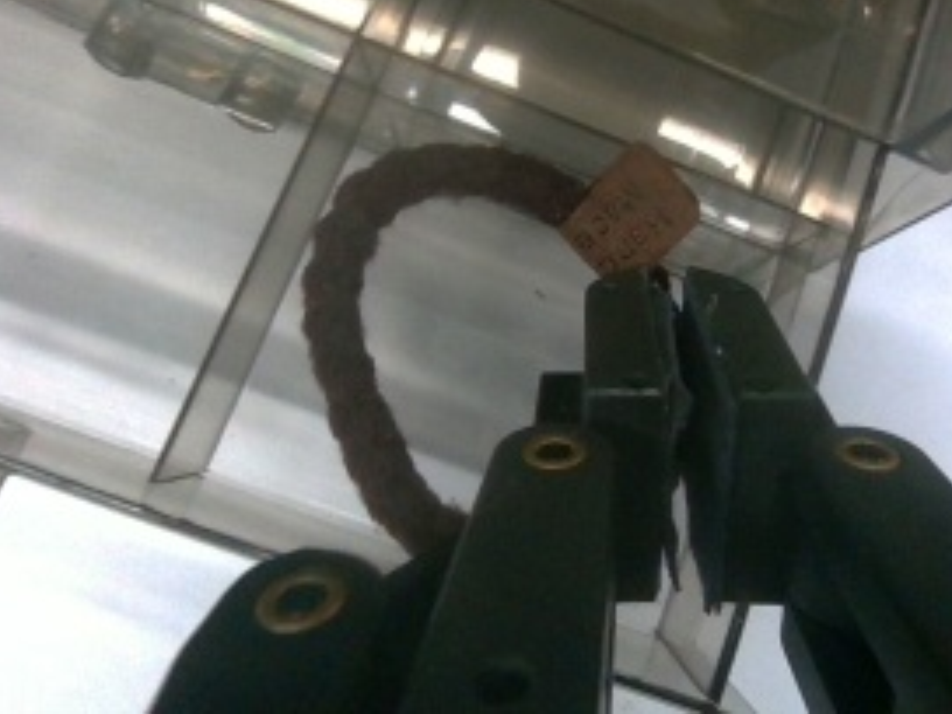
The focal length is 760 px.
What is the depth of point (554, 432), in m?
0.075
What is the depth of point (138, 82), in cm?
15.3
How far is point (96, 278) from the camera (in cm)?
14.4
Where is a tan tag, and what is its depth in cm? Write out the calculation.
Location: (628, 218)
Edges: (595, 181), (670, 255)
Size in pixels = √((670 − 595)² + (255 − 181)²) = 105 px
Physical size ≈ 1.7 cm
Depth = focal length × physical size ÷ size in pixels = 760 × 1.7 ÷ 105 = 12.3 cm
